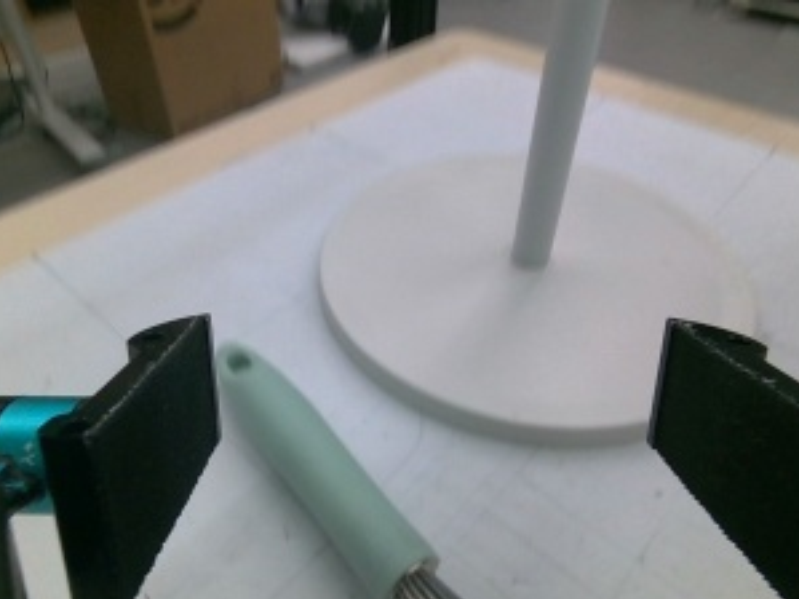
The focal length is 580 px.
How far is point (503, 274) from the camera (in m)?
0.28
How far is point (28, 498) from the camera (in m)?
0.07
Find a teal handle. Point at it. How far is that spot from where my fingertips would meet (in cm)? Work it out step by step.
Where the fingertips would meet: pixel (426, 359), depth ≈ 11.4 cm
Teal handle: pixel (383, 546), depth ≈ 16.9 cm
Ahead = object depth - fingertip depth = 16.9 - 11.4 = 5.5 cm
Right of the fingertips ≈ -0.8 cm
Down from the fingertips ≈ 5.9 cm
Straight-line distance = √(ahead² + right² + down²) = √(5.5² + (-0.8)² + 5.9²) = 8.1 cm
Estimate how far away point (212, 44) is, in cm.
168.4
